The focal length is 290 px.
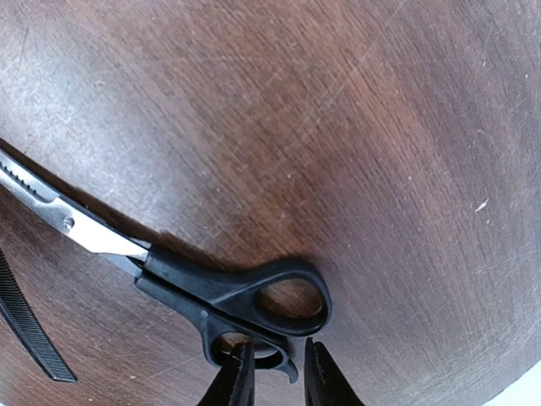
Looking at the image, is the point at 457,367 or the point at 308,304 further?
the point at 457,367

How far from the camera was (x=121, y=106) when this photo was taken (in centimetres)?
6.2

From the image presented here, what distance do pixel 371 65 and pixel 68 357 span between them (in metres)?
0.170

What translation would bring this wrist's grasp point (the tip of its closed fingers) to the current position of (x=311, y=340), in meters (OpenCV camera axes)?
(0.012, -0.004, 0.003)

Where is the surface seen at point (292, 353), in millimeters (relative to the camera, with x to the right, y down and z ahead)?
(7, 59, 101)

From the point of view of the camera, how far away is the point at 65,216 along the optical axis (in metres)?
0.070

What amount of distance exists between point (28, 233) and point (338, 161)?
0.342ft

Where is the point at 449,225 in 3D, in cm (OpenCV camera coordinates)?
(5.9, 0.8, 8.5)

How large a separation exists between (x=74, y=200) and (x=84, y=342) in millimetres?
70

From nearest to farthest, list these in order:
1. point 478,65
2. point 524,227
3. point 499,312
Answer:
1. point 478,65
2. point 524,227
3. point 499,312

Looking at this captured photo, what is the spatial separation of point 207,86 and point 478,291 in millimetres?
132

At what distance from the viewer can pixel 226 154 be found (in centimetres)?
7.0

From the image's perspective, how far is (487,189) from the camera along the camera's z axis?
3.20 inches

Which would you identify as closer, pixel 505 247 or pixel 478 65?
pixel 478 65

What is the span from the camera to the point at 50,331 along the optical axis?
0.092 m

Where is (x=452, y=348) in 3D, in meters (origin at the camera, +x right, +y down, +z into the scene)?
(0.094, 0.078, 0.118)

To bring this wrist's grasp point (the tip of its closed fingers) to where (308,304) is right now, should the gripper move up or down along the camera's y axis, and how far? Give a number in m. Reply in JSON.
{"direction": "up", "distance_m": 0.020}

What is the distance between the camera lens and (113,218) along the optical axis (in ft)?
0.243

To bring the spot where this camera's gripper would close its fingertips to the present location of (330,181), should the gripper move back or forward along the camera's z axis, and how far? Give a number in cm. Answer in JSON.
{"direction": "back", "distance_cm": 1.7}

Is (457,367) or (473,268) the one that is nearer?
(473,268)

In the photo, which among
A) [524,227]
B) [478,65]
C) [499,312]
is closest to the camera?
[478,65]

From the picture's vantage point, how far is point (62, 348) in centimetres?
9.7

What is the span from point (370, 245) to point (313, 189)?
27 millimetres

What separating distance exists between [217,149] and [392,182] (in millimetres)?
49

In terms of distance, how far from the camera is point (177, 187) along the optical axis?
7.2cm

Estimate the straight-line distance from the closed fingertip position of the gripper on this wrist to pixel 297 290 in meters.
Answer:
0.027

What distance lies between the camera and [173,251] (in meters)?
0.080
